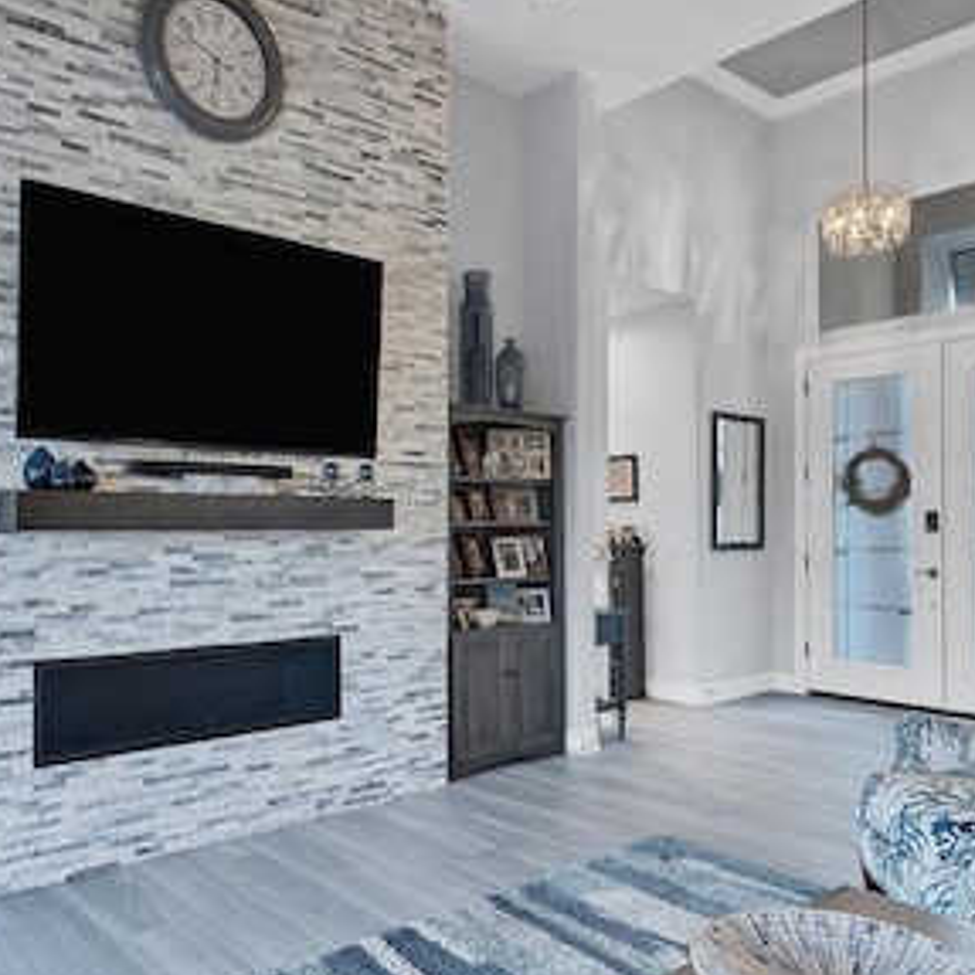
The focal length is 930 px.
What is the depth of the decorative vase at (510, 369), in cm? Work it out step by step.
Opposite edges: (511, 337), (508, 409)
Physical span ≈ 38.0 cm
Span in pixels = sqrt((511 - 508)^2 + (409 - 337)^2) = 72 px
Distance from the camera = focal length * physical span / span in pixels = 930 * 38.0 / 72 = 490.8 cm
